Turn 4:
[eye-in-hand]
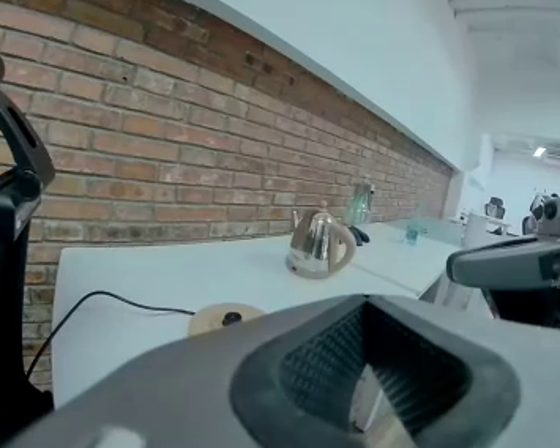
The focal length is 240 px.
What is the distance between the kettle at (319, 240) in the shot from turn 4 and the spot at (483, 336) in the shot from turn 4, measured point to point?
66.2 centimeters
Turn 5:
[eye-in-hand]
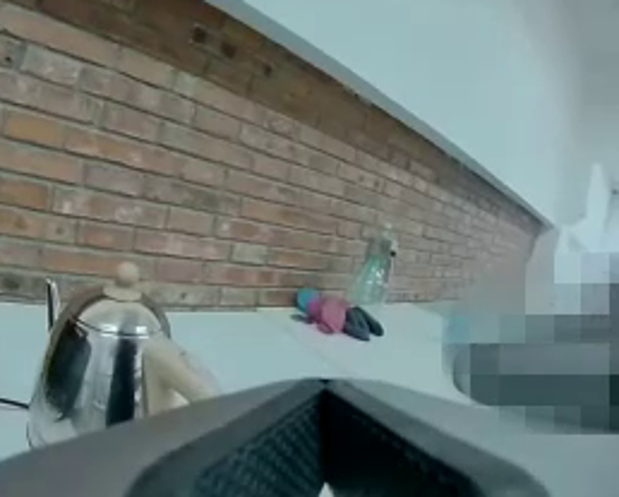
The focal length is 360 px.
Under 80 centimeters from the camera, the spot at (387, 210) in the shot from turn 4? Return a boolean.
false
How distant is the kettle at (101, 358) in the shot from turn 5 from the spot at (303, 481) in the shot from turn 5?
27.4 centimeters
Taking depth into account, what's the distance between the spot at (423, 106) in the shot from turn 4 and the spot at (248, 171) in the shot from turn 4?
134.0 centimeters
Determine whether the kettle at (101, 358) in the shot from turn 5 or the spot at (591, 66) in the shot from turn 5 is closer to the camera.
the kettle at (101, 358) in the shot from turn 5
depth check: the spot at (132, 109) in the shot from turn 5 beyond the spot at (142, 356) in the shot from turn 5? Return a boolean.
true
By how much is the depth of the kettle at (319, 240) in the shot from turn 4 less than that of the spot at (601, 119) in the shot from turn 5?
200.1 centimeters
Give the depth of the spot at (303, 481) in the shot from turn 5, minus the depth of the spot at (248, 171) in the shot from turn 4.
-78.0 centimeters
